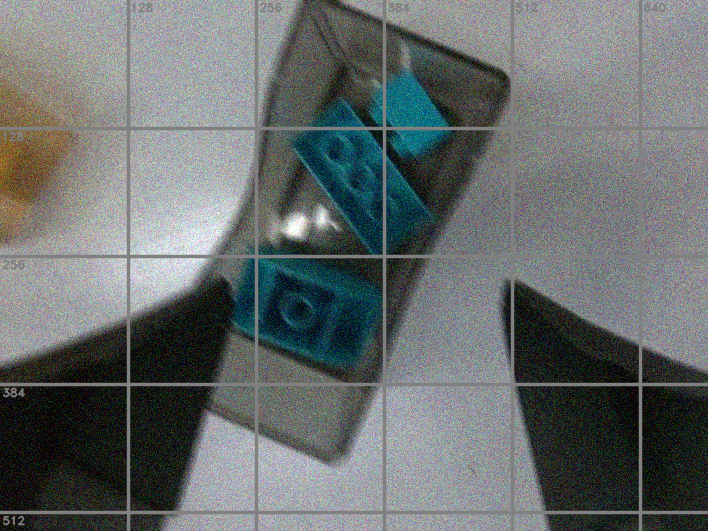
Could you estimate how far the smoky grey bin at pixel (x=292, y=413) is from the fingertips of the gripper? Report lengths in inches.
3.4 inches.

